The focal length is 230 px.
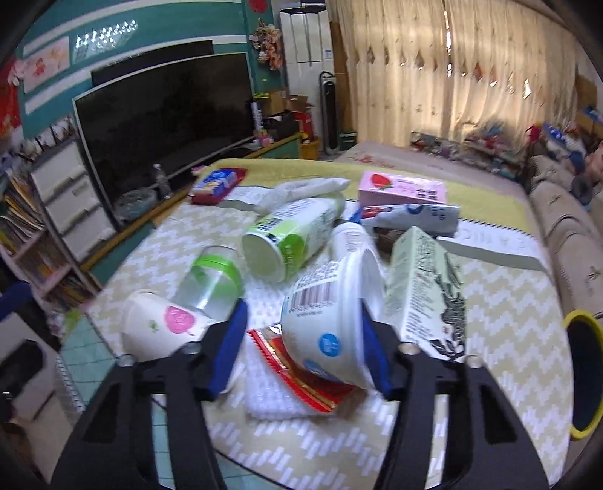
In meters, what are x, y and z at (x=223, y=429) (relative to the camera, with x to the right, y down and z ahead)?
(-0.059, 0.143, 0.132)

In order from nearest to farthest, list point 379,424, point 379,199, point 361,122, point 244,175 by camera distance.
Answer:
point 379,424, point 379,199, point 244,175, point 361,122

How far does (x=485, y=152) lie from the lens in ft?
5.469

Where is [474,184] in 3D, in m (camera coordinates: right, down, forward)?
(1.416, -0.506, 1.437)

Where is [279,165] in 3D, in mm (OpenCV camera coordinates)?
(-39, -158, 433)

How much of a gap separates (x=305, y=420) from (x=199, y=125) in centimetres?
193.0

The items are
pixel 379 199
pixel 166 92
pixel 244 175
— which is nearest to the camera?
pixel 379 199

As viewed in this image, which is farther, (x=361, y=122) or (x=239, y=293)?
(x=361, y=122)

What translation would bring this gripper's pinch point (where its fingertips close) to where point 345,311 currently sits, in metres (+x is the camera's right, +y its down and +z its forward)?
(0.020, -0.007, -0.029)

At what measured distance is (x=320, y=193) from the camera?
0.920ft

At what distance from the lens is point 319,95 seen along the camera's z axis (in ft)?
6.972

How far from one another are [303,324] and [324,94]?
2.470 metres

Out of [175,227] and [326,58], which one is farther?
[326,58]

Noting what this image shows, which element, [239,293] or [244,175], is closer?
[239,293]

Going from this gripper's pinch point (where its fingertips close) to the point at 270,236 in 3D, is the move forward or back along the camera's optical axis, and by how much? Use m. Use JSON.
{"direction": "forward", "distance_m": 0.074}

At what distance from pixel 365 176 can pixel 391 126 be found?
2635 millimetres

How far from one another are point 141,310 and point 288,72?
8.884 ft

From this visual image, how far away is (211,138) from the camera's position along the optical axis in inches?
65.70

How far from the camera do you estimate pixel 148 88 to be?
3.387 ft

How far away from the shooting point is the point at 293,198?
27.0 centimetres

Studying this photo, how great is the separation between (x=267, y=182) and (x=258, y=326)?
29.1 centimetres

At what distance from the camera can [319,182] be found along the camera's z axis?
286mm

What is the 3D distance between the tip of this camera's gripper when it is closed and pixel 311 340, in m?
0.025

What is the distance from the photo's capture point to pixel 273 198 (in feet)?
1.047

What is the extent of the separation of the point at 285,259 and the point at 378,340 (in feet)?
0.449

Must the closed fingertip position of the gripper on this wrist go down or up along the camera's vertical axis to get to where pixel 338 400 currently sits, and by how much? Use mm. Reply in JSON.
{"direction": "down", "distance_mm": 65}

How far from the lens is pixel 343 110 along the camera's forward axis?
234.7 cm
